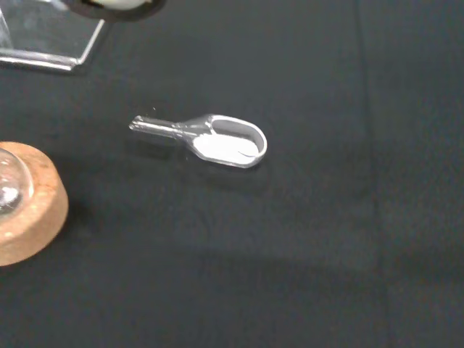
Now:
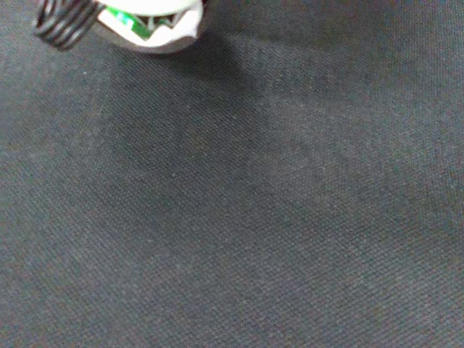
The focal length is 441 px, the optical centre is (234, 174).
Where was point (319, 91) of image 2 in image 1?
[255, 211]
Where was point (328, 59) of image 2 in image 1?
[258, 198]
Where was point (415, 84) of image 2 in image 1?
[289, 208]
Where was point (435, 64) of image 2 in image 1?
[297, 200]
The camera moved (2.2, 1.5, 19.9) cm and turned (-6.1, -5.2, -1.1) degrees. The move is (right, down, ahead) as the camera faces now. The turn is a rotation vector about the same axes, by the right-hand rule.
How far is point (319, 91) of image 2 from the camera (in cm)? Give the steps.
Same point in image 1: (255, 211)
Lens distortion: small
Corrected for the turn = (255, 211) rotated by (6.1, 5.2, 1.1) degrees = (295, 165)
Parallax in y = 165 - 91 = 74 px
Pixels from centre = 165 - 174 = -9 px
Depth = (focal length * move down - pixels from centre * move ahead) / parallax = (441 * 1.5 - (-9) * 19.9) / 74 = (661.5 - (-179.1)) / 74 = 840.6 / 74 = 11.4 cm
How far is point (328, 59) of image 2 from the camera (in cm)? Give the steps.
Same point in image 1: (258, 198)
Lens distortion: small
Corrected for the turn = (258, 198) rotated by (6.1, 5.2, 1.1) degrees = (298, 152)
Parallax in y = 152 - 59 = 93 px
Pixels from centre = 152 - 174 = -22 px
Depth = (focal length * move down - pixels from centre * move ahead) / parallax = (441 * 1.5 - (-22) * 19.9) / 93 = (661.5 - (-437.8)) / 93 = 1099.3 / 93 = 11.8 cm
